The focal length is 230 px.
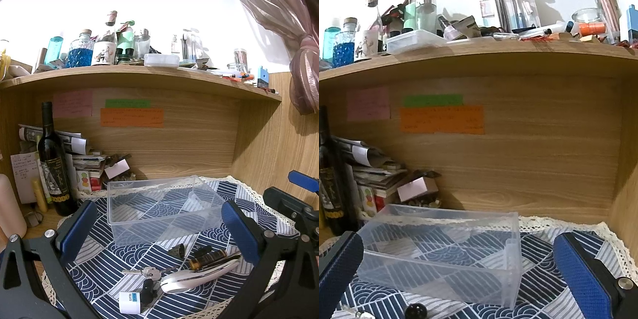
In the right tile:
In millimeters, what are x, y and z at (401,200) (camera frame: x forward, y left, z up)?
(489, 175, -93)

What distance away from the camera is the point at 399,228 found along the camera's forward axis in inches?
17.88

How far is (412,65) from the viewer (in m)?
0.310

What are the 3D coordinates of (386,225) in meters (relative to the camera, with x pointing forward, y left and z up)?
(0.409, 0.182, -0.131)

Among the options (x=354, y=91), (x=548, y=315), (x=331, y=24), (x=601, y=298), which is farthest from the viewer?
(x=354, y=91)

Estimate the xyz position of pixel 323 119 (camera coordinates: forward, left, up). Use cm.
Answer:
(38.6, 31.6, 8.9)

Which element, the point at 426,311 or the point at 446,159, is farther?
the point at 446,159

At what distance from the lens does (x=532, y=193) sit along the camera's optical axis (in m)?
0.512

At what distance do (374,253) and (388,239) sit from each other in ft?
0.495

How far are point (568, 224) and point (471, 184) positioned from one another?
243mm

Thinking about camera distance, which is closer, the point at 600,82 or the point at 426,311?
the point at 426,311

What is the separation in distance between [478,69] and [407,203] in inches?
12.94

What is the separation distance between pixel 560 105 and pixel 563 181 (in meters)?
0.169

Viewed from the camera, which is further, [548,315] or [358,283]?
[358,283]

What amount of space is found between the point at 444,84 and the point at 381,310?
0.458 metres

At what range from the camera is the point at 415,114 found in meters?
0.522

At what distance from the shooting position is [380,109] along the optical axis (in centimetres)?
53.6

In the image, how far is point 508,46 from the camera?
25.0 cm

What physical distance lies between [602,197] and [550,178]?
0.140m

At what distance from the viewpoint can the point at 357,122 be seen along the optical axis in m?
0.556

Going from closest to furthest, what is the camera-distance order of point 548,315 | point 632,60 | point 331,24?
point 632,60 → point 548,315 → point 331,24

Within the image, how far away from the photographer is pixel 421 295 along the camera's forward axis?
28.1 centimetres

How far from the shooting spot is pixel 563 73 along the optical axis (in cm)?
40.4
